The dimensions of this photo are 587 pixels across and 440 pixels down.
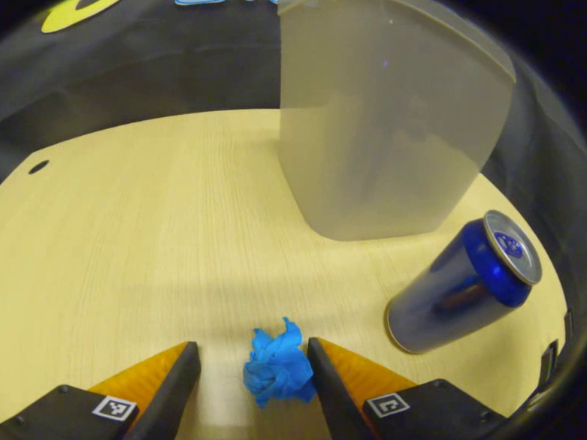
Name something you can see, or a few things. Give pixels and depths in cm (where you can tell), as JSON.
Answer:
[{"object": "blue pop can", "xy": [460, 285]}, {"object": "pale bin", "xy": [386, 119], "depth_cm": 13.6}, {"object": "blue crumpled paper", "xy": [279, 368]}, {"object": "wooden table", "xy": [130, 247], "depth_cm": 18.9}]

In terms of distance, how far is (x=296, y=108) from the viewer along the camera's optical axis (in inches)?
8.08

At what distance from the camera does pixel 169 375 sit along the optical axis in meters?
0.085

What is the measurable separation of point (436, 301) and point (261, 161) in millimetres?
287

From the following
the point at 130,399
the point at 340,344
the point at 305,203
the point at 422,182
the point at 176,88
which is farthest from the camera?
the point at 176,88

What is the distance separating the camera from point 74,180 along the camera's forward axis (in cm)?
26.0

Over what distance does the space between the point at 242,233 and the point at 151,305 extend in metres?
0.111

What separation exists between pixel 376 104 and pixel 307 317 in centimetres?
17.6

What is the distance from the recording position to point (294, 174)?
26.1 cm

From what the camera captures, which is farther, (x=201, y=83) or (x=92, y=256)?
(x=201, y=83)

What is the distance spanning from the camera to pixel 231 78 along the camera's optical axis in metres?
0.429

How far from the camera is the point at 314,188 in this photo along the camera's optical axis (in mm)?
209

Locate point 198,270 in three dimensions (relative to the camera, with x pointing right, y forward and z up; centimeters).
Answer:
(-8.0, 18.6, -4.8)

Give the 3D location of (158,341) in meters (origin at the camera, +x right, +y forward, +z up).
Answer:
(-0.096, 0.134, -0.100)

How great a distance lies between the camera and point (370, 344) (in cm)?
16.0

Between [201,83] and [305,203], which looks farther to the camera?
[201,83]

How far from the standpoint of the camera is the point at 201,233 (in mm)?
216

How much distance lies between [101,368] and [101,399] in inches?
3.95
